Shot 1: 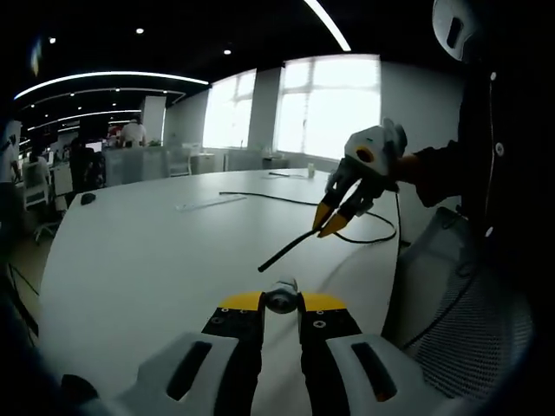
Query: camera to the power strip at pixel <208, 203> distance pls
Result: 62.9 centimeters
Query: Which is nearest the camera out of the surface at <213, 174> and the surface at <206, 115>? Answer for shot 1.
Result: the surface at <213, 174>
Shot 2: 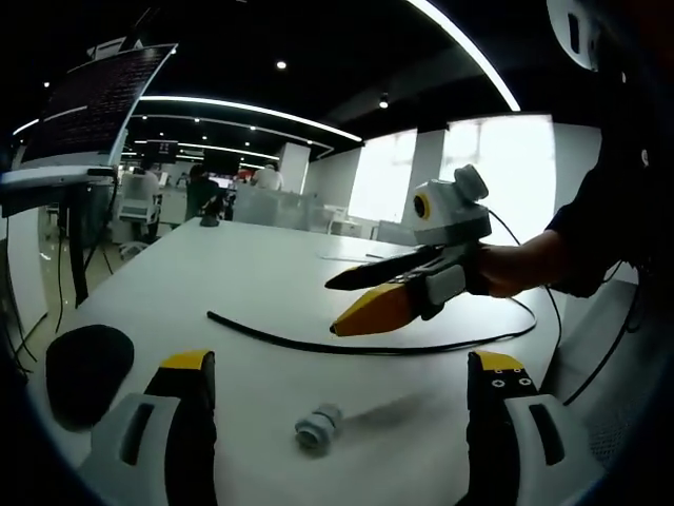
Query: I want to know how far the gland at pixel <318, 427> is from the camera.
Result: 10.2 centimeters
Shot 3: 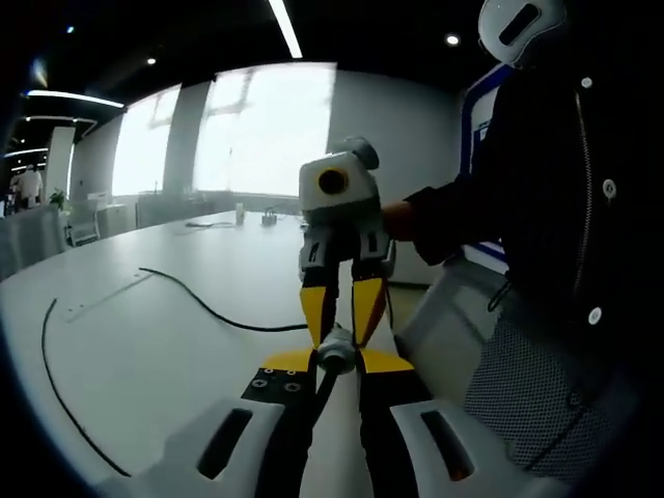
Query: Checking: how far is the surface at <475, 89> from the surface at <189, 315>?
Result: 304.6 centimeters
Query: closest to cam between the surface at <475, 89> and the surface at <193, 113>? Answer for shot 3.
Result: the surface at <475, 89>
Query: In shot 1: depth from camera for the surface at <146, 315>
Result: 16.5 centimeters
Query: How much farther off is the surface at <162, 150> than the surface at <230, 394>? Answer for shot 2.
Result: 224.9 centimeters
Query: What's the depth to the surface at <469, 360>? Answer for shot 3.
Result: 20.1 centimeters
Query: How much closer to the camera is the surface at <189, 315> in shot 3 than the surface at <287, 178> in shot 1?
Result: 102.8 centimeters
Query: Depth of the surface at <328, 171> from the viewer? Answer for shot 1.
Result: 274.7 centimeters
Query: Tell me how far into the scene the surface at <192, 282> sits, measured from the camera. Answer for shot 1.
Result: 25.3 centimeters
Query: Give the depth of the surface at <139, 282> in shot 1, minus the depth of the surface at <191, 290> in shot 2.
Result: -5.0 centimeters
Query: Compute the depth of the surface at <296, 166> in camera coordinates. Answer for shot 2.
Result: 594.8 centimeters
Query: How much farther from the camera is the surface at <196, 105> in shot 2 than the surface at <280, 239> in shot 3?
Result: 239.7 centimeters
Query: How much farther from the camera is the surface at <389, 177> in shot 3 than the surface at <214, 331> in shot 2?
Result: 212.0 centimeters
